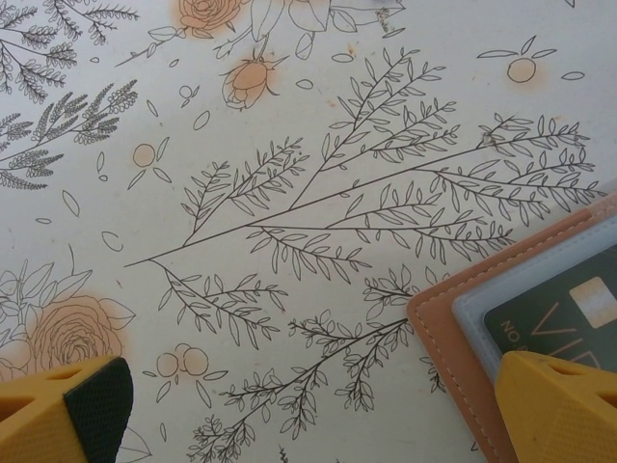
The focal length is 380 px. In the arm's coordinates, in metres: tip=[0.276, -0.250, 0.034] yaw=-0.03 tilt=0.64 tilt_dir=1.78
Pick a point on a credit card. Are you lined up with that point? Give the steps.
Credit card: pixel (549, 310)
Where the gripper would land if lowered straight down: (327, 357)
Gap right in the image ≈ 0.061 m
Gap up in the image ≈ 0.015 m
Image right, in the arm's axes = (cos(yaw), sin(yaw)) = (cos(-0.03), sin(-0.03)) = (1.000, -0.030)
Image up, in the arm's axes = (-sin(yaw), cos(yaw)) = (0.030, 1.000)
Move = gap right × image right + gap up × image up = 0.061 × (1.000, -0.030) + 0.015 × (0.030, 1.000) = (0.061, 0.013) m
New position = tip + move = (0.276, -0.250) + (0.061, 0.013) = (0.337, -0.237) m
Length of the move = √(0.061² + 0.013²) = 0.062 m
Lined up (within 0.02 m)? 0.062 ≥ 0.02, so no
